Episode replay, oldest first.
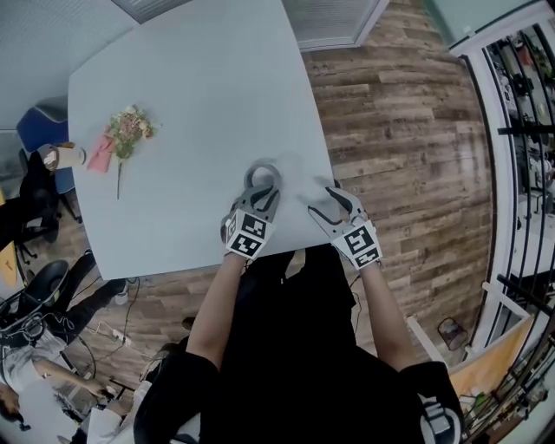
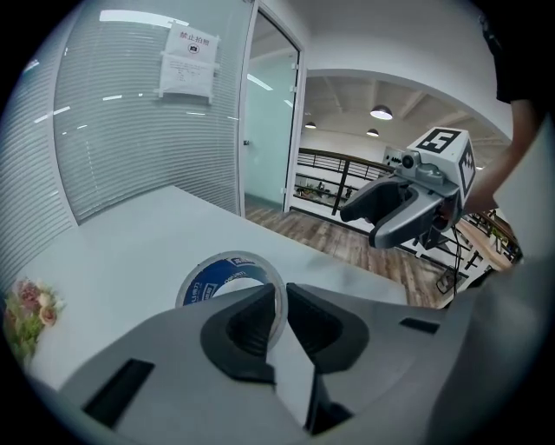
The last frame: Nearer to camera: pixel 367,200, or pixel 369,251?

pixel 367,200

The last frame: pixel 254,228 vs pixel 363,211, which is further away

pixel 254,228

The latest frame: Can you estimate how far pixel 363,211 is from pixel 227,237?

~271 mm

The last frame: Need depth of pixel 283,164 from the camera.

~1779 mm

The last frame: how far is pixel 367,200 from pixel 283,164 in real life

~1783 mm

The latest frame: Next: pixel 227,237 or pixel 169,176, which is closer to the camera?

pixel 227,237

